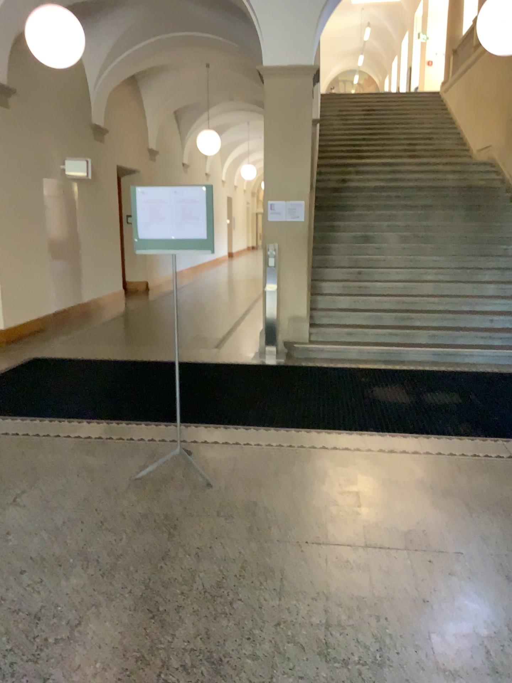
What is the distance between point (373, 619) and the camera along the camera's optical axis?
2.32 m

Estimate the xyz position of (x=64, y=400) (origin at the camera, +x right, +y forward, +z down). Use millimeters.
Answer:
(-1623, 4852, 562)

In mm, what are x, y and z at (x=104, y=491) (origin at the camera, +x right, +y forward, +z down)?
(-897, 3391, 932)

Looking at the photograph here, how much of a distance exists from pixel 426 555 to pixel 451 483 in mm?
845

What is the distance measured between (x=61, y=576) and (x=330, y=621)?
1.21 meters

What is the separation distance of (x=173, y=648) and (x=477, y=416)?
3.25m

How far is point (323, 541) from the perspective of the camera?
9.42 feet

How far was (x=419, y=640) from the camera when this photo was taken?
221 cm

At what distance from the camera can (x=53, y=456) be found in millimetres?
3883

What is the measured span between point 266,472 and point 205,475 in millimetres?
392

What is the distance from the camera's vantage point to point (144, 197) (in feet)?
11.0

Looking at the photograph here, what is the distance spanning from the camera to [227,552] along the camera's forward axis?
2.77 meters

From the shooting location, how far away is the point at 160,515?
10.2 ft

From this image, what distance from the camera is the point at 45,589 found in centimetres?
248

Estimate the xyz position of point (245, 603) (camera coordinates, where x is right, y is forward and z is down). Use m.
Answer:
(-0.04, 2.41, 1.13)

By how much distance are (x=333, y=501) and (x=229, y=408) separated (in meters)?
1.63

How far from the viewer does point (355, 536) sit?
2916 millimetres
